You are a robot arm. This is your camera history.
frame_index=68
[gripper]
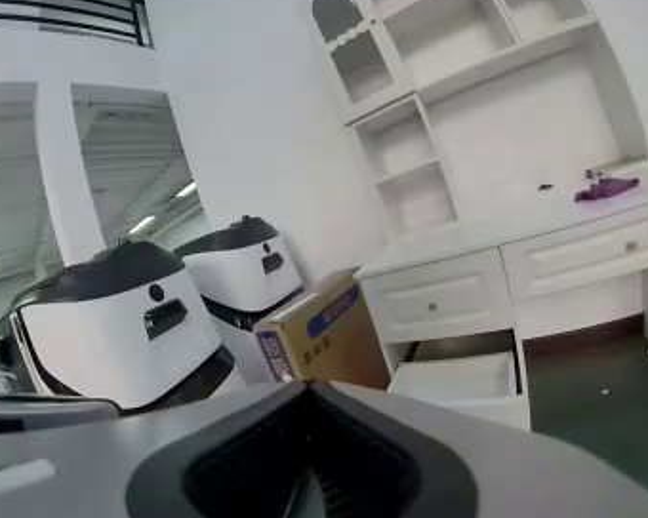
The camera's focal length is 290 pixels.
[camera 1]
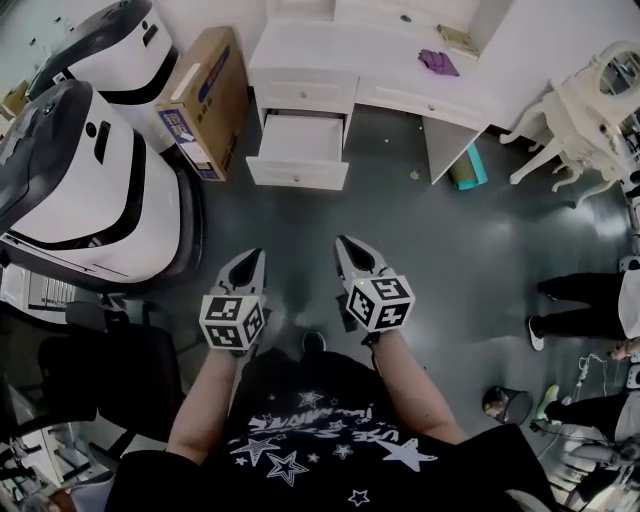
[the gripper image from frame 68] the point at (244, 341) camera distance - 45.2 inches
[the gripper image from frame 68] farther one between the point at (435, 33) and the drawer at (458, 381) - The point at (435, 33)
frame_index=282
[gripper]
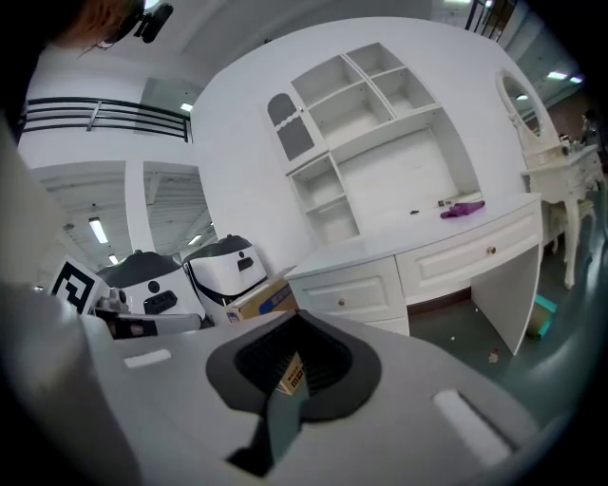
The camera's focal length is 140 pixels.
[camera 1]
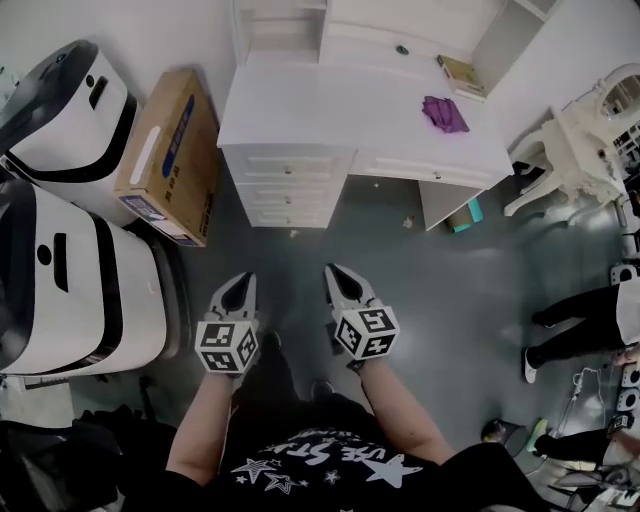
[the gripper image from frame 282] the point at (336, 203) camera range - 36.2 inches
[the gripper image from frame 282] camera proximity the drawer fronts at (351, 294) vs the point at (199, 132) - The drawer fronts at (351, 294)
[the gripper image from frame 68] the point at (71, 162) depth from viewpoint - 49.3 inches
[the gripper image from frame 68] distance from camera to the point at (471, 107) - 40.1 inches
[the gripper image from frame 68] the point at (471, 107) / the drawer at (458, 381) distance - 40.7 inches
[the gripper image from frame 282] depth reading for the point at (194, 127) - 64.3 inches
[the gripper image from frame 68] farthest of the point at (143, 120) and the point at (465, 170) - The point at (143, 120)
